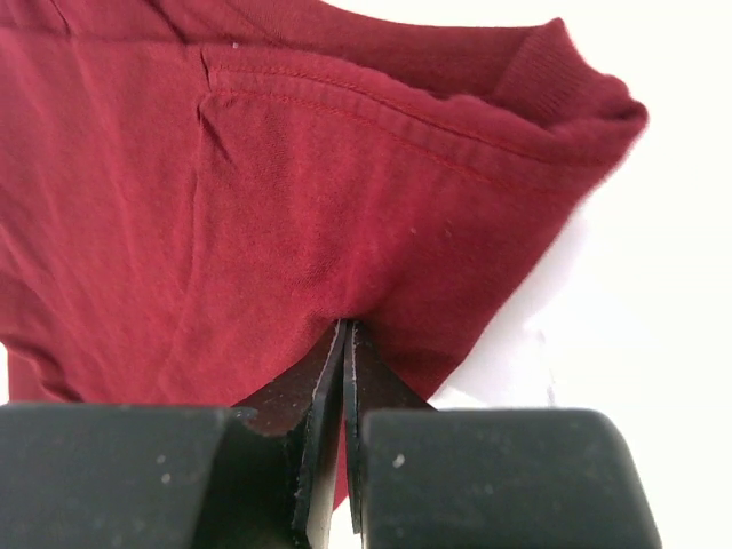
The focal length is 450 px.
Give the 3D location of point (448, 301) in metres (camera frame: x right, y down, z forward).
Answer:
(0.023, 0.005, 0.122)

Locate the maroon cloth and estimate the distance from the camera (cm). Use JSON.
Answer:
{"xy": [287, 206], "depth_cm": 14.1}

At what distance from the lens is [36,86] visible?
0.180 m

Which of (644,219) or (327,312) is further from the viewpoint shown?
(327,312)

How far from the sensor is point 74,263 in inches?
8.52

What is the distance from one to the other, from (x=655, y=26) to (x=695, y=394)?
0.263ft

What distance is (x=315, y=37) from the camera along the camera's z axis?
0.122 m

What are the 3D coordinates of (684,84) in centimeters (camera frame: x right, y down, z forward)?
(6.3, -3.9, 8.8)

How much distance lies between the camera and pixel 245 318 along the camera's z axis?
169mm

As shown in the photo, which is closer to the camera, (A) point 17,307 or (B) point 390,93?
(B) point 390,93

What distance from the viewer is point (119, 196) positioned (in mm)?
179

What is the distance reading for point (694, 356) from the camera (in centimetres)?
10.1

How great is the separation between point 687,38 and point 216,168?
128mm

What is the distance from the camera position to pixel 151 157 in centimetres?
16.1

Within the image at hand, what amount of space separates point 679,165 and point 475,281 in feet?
0.167

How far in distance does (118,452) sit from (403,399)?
57mm

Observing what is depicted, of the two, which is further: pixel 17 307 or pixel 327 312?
pixel 17 307

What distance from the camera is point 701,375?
0.101 metres
